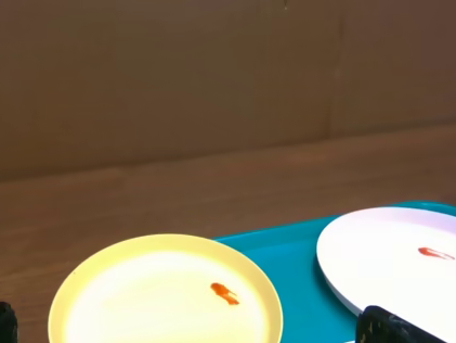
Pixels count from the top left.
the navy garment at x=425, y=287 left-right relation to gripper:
no navy garment visible
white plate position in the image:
x=429, y=276
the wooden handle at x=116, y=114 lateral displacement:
no wooden handle visible
